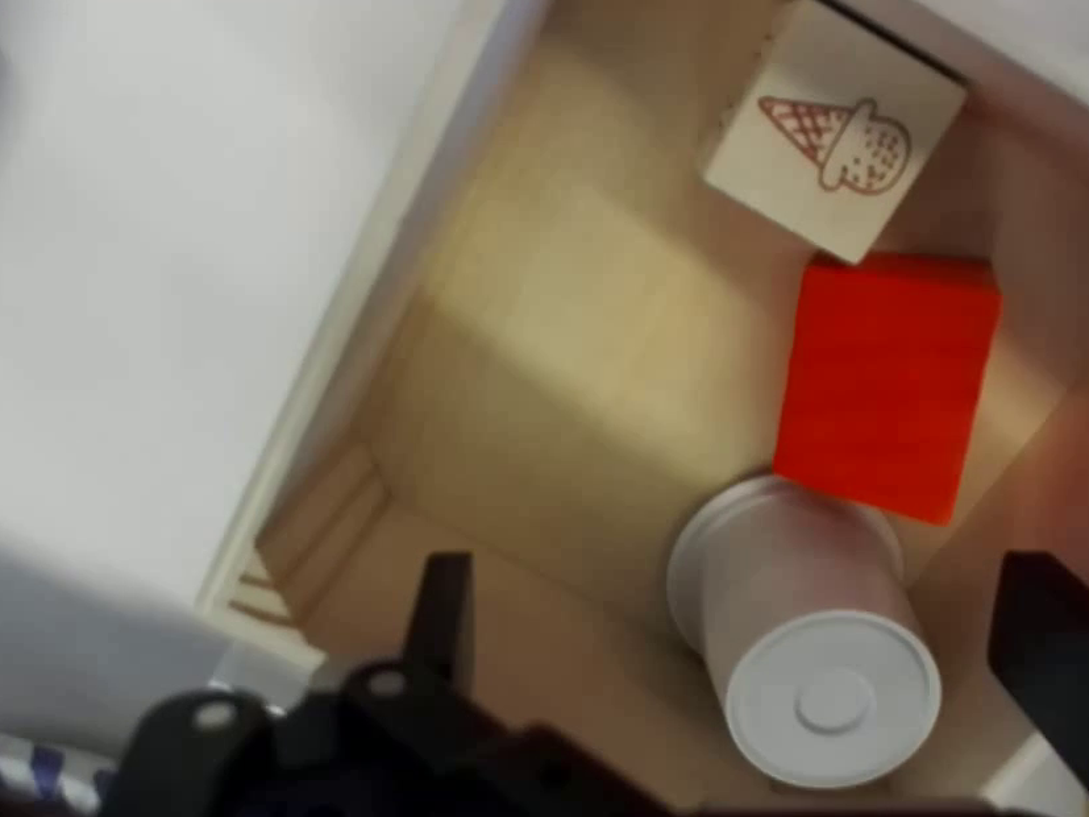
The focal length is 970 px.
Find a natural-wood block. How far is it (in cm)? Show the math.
Position in the image: (836, 132)
Endpoints: (751, 83), (914, 181)
Apparent size = √((914 - 751)² + (181 - 83)²) = 190 px
Real size ≈ 3.1 cm
Distance from the camera = focal length × real size / apparent size = 970 × 3.1 / 190 = 15.8 cm
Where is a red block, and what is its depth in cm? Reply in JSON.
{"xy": [889, 382], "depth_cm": 17.8}
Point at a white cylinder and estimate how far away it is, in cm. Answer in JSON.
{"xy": [830, 699], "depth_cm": 17.4}
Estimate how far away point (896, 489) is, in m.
0.18
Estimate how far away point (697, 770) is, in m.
0.19
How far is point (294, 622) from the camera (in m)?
0.17
